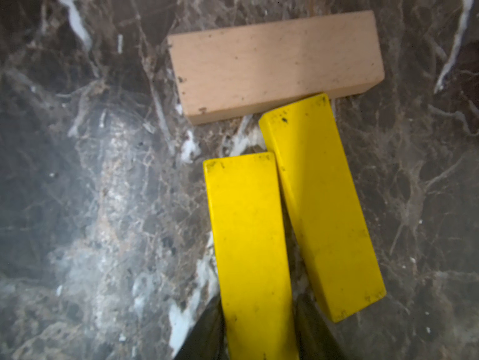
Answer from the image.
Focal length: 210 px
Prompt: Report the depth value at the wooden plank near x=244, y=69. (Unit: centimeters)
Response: 8.3

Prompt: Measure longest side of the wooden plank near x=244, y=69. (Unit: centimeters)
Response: 8.8

